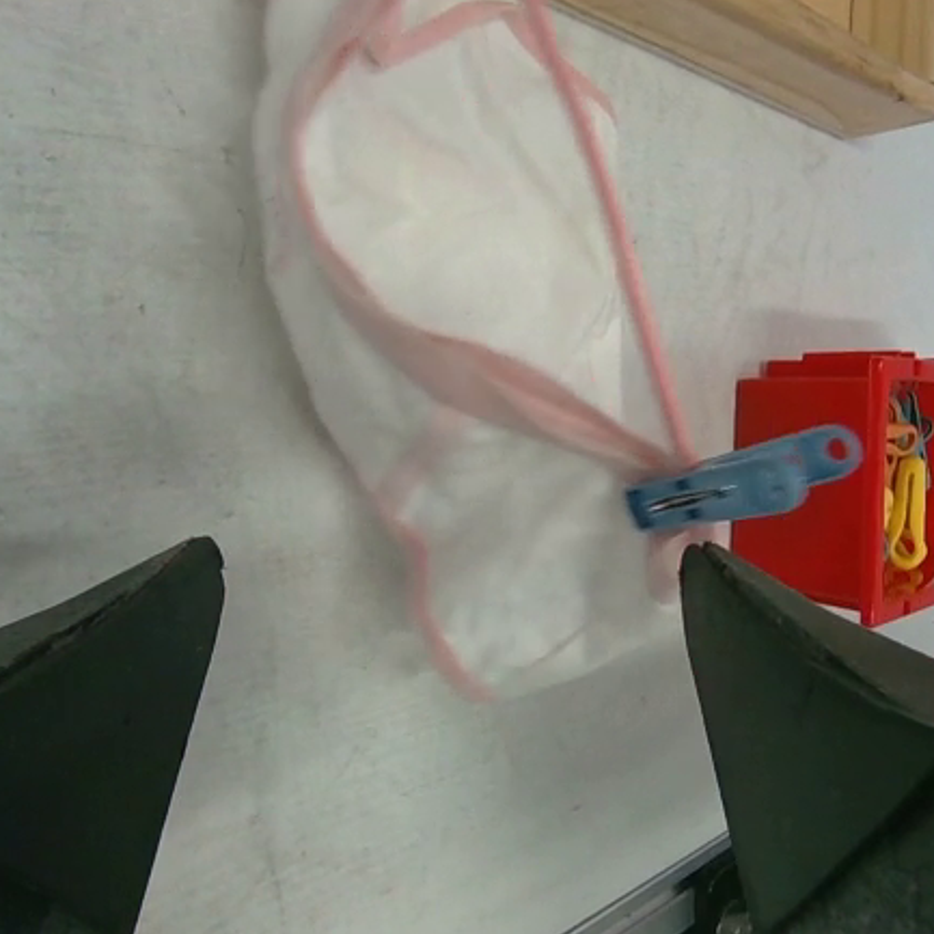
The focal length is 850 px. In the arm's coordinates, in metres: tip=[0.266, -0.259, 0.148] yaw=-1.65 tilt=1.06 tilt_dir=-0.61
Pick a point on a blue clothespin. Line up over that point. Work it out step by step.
Blue clothespin: at (743, 479)
Spot straight below the gripper: (175, 505)
Error right in the picture ≈ 0.072 m
Error up in the picture ≈ 0.012 m
Picture right, in the arm's axes = (cos(yaw), sin(yaw)) = (cos(-1.65), sin(-1.65)) = (-0.079, -0.997)
Picture up, in the arm's axes = (-sin(yaw), cos(yaw)) = (0.997, -0.079)
Move = error right × picture right + error up × picture up = 0.072 × (-0.079, -0.997) + 0.012 × (0.997, -0.079) = (0.006, -0.073) m
Target = tip + move = (0.266, -0.259) + (0.006, -0.073) = (0.272, -0.332) m
Length of the move = √(0.006² + (-0.073)²) = 0.073 m
Lined up before moving (within 0.02 m)? 0.073 ≥ 0.02, so no
